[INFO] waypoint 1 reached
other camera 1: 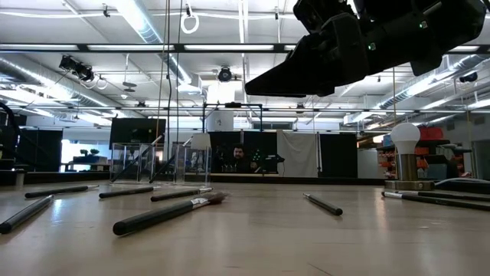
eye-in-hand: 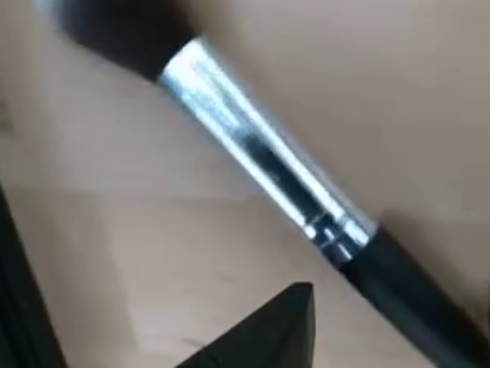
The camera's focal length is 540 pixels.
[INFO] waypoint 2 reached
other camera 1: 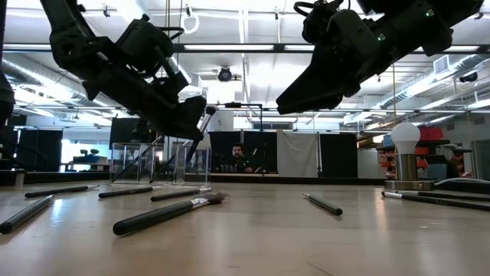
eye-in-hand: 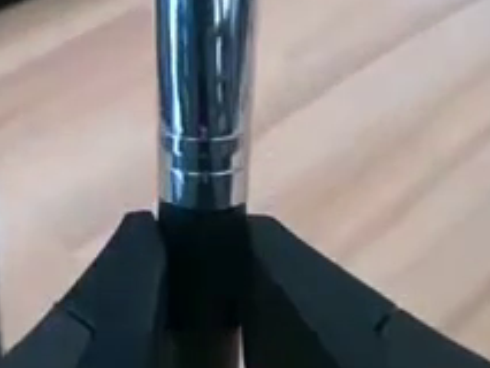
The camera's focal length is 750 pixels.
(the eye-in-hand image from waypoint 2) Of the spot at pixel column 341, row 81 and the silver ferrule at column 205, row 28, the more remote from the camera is the spot at pixel column 341, row 81.
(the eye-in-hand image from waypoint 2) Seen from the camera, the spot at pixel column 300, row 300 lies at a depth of 8.1 centimeters.
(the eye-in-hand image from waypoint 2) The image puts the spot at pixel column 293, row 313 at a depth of 8.0 centimeters.
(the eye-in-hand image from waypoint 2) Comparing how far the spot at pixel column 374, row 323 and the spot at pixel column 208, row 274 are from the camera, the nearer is the spot at pixel column 374, row 323.
